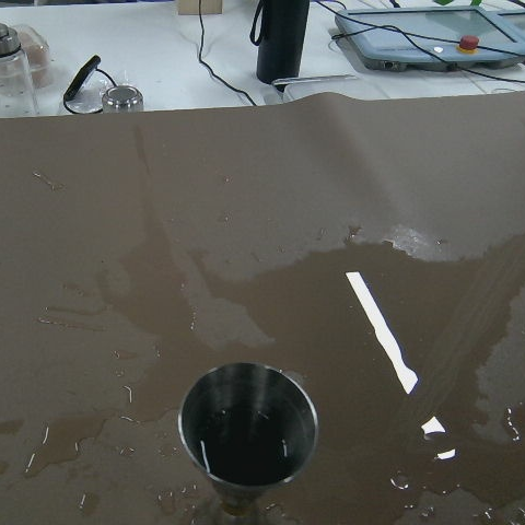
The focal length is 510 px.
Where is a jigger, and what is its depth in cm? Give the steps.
Pixel: (248, 421)
Opposite edges: (224, 366), (273, 487)
Apparent size = sqrt((273 - 224)**2 + (487 - 366)**2) = 131 px
Real size ~ 4.9 cm
Depth = focal length * real size / apparent size = 510 * 4.9 / 131 = 19.1 cm
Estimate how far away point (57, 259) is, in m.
0.392
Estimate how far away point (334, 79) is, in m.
0.780
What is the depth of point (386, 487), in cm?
27.0
